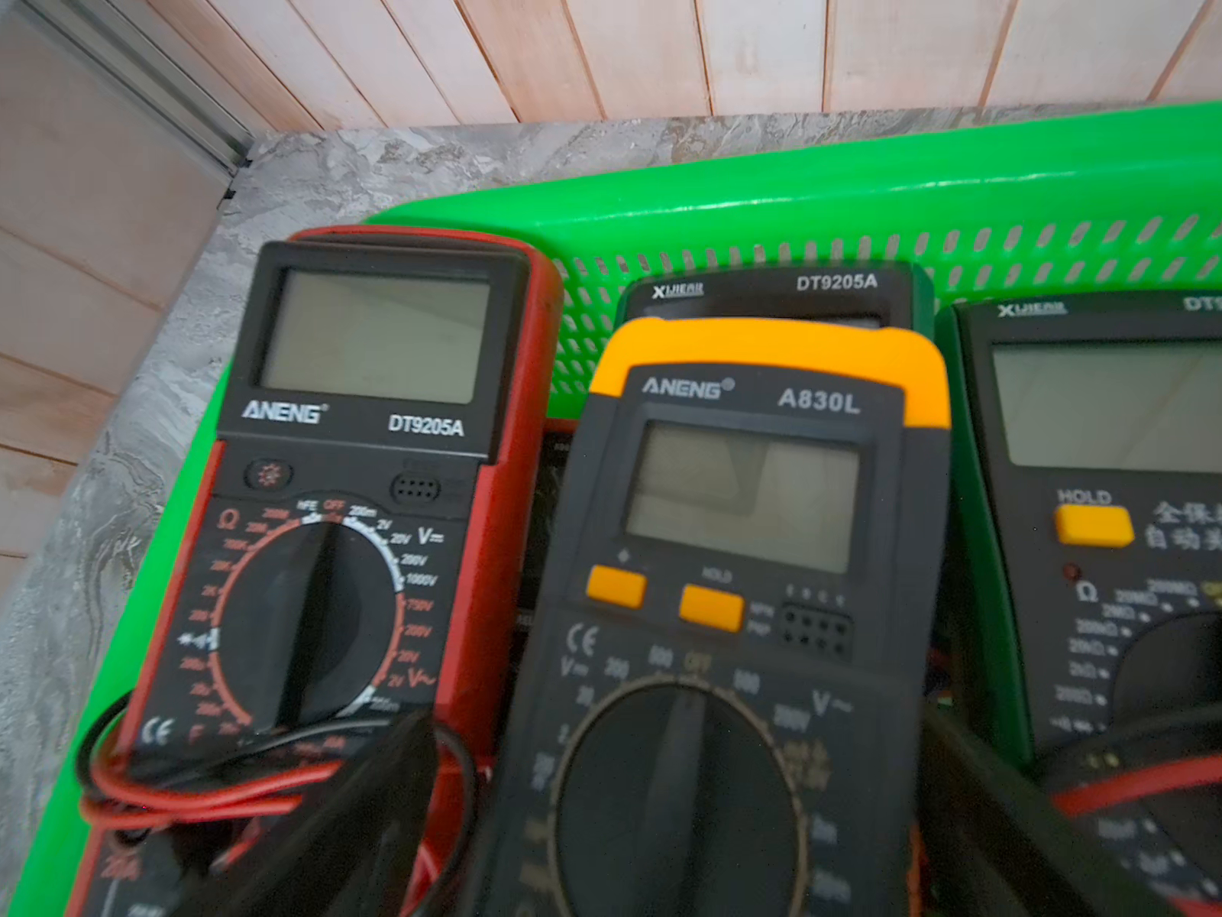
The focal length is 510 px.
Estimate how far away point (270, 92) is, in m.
0.379
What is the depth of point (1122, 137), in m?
0.120
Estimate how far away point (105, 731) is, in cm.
12.6
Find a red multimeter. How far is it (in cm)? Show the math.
Pixel: (341, 609)
Opposite edges: (307, 726), (383, 226)
Size in pixels = √((383 - 307)² + (726 - 226)²) = 506 px
Actual size ≈ 12.7 cm
Distance = focal length × actual size / size in pixels = 510 × 12.7 / 506 = 12.8 cm
